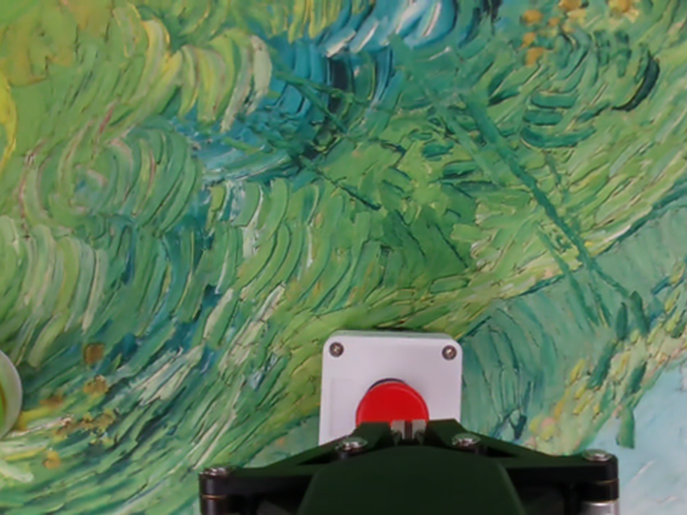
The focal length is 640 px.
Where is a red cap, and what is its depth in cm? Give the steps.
Position in the image: (394, 401)
Endpoints: (359, 403), (422, 398)
Apparent size = sqrt((422 - 359)**2 + (403 - 398)**2) = 63 px
True size ~ 3.0 cm
Distance from the camera = focal length * true size / apparent size = 640 * 3.0 / 63 = 30.5 cm
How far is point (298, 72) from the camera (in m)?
0.396
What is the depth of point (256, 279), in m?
0.394
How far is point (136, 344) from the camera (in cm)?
39.2
